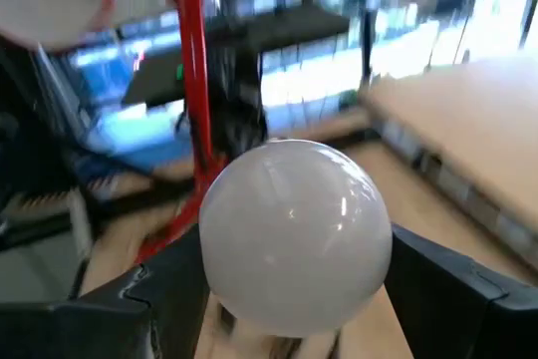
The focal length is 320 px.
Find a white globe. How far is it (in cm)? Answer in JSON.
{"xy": [293, 231], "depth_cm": 8.1}
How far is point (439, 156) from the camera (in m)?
0.73
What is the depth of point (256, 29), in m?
1.08
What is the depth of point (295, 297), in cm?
8.4
